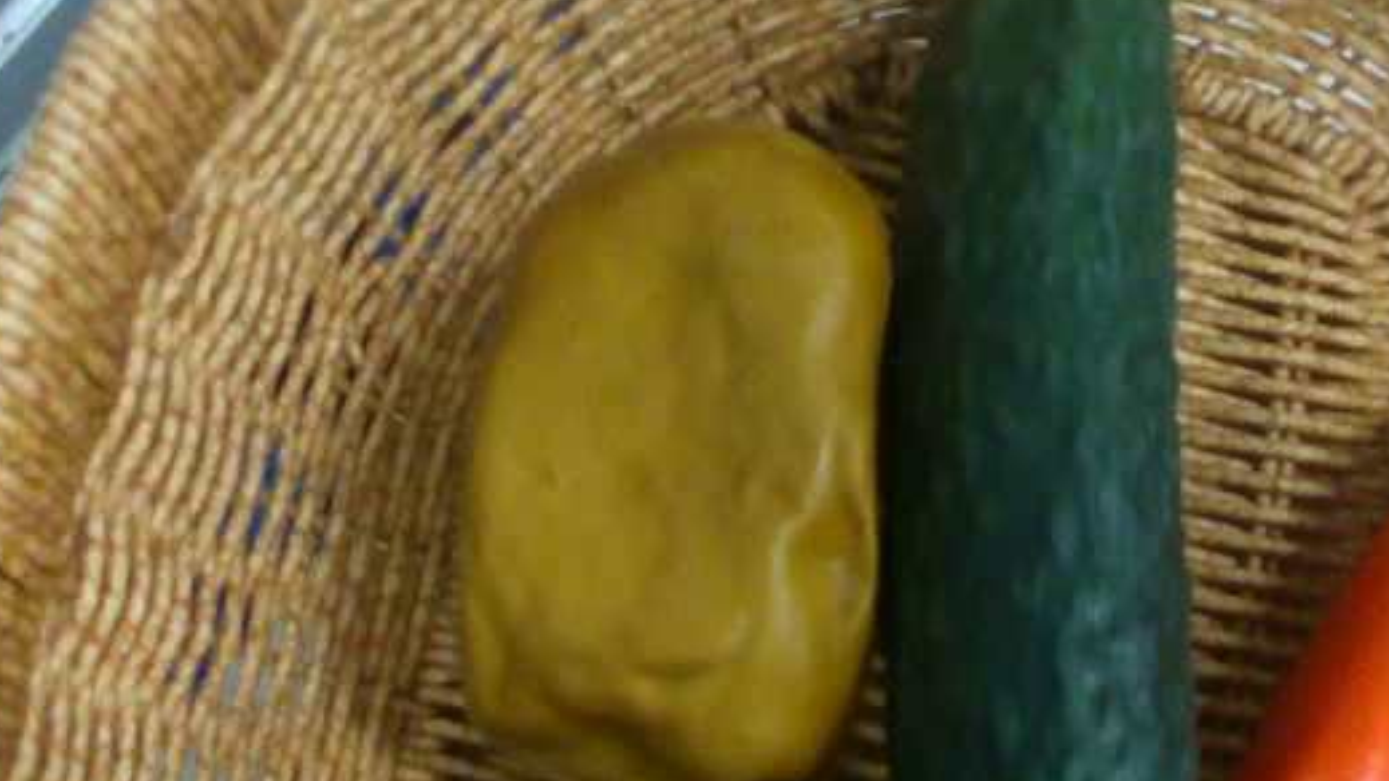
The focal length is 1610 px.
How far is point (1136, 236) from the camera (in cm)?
20.6
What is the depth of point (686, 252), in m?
0.202
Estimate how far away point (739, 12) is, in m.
0.252
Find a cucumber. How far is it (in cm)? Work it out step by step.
Position in the image: (1039, 549)
Edges: (883, 535), (1180, 524)
Apparent span = sqrt((1180 - 883)**2 + (535 - 524)**2) = 297 px
True span ~ 3.6 cm
Distance from the camera = focal length * true span / apparent span = 1610 * 3.6 / 297 = 19.5 cm
